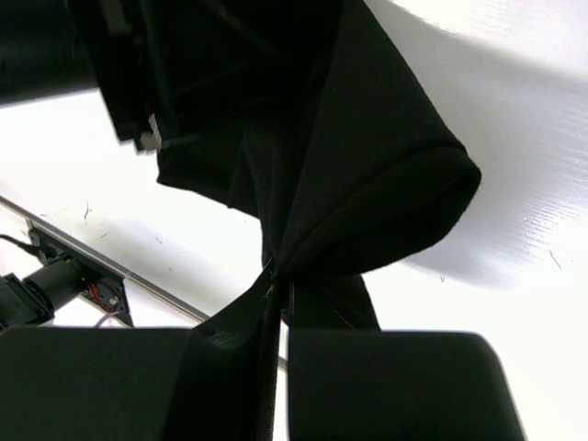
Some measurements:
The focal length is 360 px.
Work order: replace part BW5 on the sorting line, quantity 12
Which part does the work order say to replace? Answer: BW5
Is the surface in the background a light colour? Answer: Yes, it's white.
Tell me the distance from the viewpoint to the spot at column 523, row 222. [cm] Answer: 22.2
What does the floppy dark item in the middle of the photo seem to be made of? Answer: Cloth
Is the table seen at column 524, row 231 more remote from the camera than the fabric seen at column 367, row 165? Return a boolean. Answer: True
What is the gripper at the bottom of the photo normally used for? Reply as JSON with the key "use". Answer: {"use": "grasping and holding objects"}
